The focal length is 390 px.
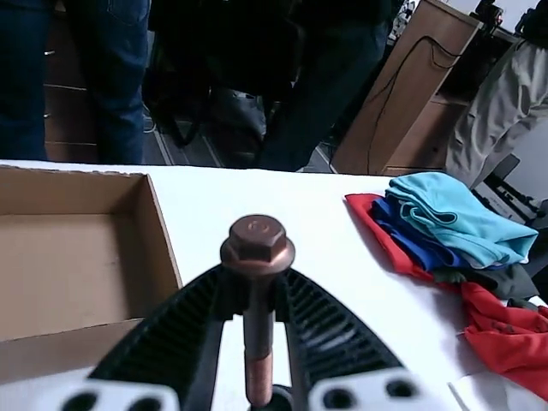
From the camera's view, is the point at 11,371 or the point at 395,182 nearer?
the point at 11,371

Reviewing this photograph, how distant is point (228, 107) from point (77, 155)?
3.900 ft

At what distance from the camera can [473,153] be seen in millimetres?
1644

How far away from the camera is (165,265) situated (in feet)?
1.028

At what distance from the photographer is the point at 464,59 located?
1.722 metres

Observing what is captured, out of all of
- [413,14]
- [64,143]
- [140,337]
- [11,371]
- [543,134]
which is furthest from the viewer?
[543,134]

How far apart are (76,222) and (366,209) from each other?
1.212 feet

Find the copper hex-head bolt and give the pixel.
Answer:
(258, 249)

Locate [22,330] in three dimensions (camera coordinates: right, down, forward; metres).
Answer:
(-0.184, 0.092, 0.283)

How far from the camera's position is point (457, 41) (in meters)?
1.551

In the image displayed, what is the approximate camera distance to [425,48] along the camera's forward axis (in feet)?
5.464

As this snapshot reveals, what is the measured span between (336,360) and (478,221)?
0.507m

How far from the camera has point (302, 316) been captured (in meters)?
0.101

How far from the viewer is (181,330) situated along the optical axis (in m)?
0.098

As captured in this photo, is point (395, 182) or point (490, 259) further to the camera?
point (395, 182)

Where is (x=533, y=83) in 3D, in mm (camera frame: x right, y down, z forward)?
(947, -444, 1408)

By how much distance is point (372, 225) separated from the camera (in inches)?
20.25

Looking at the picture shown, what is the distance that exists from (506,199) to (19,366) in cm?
263.7
